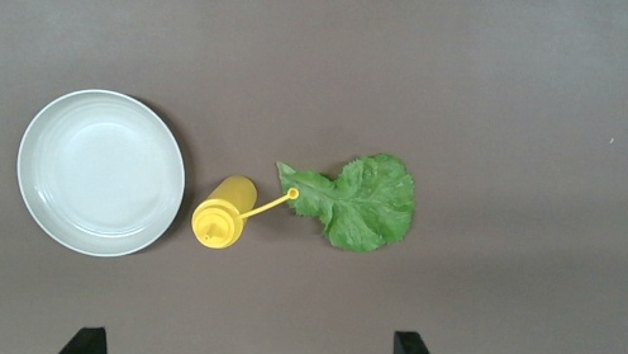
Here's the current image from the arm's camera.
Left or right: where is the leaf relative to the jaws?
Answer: right
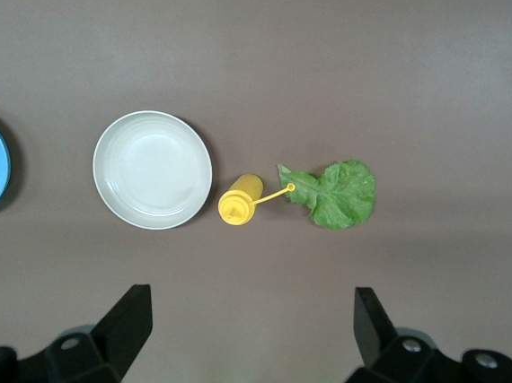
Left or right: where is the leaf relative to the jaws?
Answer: right
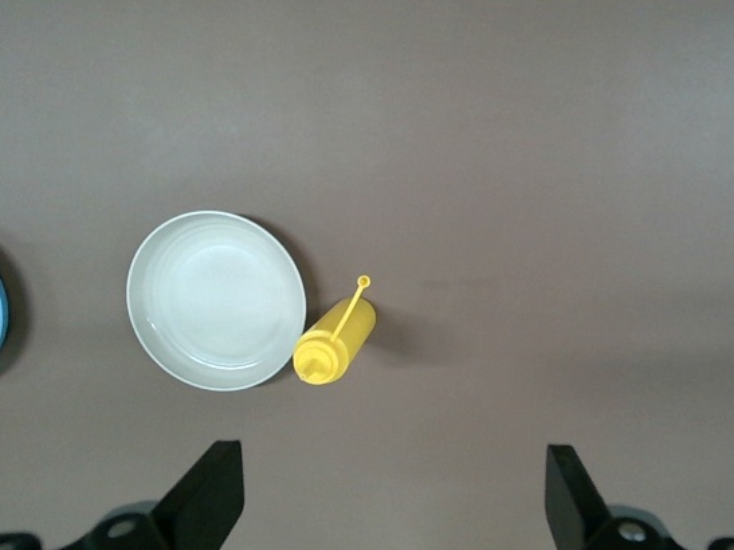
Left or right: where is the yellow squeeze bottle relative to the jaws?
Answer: left
